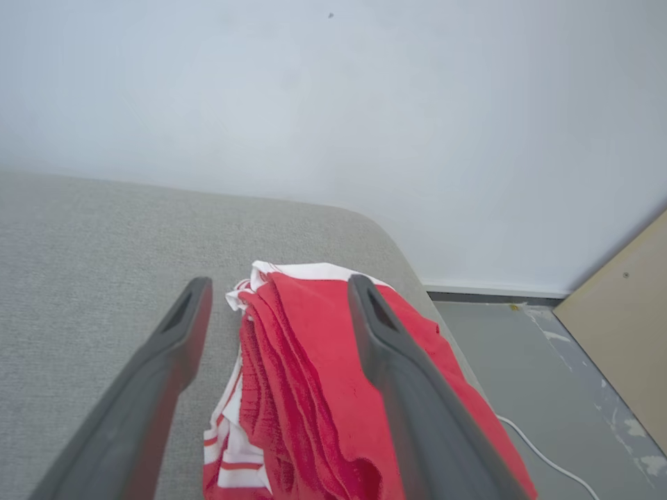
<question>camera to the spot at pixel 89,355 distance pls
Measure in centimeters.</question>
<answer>20.7cm</answer>
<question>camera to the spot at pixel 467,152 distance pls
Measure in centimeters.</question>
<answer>64.3cm</answer>
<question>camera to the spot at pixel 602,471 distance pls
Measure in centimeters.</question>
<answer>73.3cm</answer>
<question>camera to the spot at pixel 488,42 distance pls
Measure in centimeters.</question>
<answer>52.8cm</answer>
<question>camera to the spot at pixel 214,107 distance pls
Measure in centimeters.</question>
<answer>49.2cm</answer>
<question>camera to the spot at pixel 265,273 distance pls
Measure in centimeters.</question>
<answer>22.2cm</answer>
